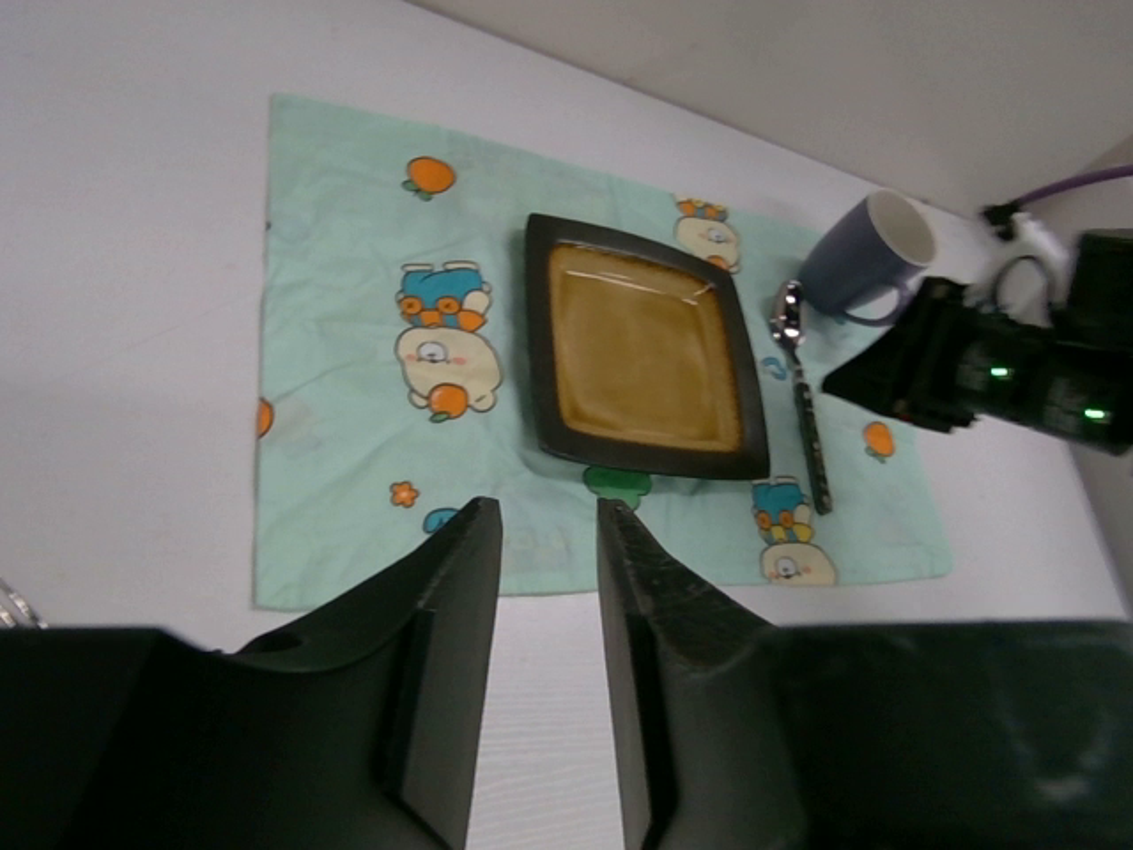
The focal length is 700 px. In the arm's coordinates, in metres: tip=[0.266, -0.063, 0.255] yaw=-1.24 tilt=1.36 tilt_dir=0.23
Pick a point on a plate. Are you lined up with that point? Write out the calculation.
Plate: at (643, 363)
Where the gripper would land if it went straight down: (349, 658)
Gap right in the image ≈ 0.187 m
Gap up in the image ≈ 0.223 m
Image right, in the arm's axes = (cos(yaw), sin(yaw)) = (cos(-1.24), sin(-1.24)) = (0.325, -0.946)
Image up, in the arm's axes = (-sin(yaw), cos(yaw)) = (0.946, 0.325)
Move = gap right × image right + gap up × image up = 0.187 × (0.325, -0.946) + 0.223 × (0.946, 0.325) = (0.272, -0.104) m
Goal = tip + move = (0.266, -0.063) + (0.272, -0.104) = (0.538, -0.167) m
Length of the move = √(0.272² + (-0.104)²) = 0.291 m
Lined up (within 0.02 m)? 0.291 ≥ 0.02, so no
